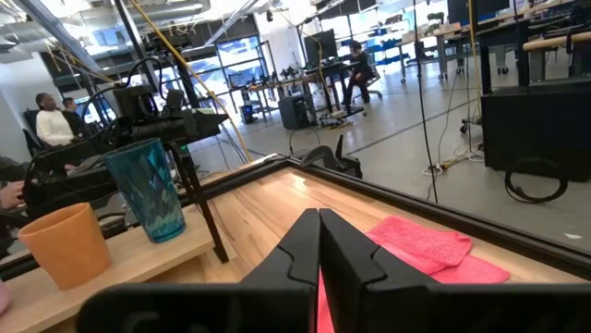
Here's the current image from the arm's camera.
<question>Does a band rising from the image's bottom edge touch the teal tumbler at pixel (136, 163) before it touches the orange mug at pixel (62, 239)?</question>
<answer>no</answer>
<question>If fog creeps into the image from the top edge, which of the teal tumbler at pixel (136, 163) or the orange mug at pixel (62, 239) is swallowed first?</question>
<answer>the teal tumbler</answer>
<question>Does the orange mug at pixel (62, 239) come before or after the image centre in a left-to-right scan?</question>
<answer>before</answer>
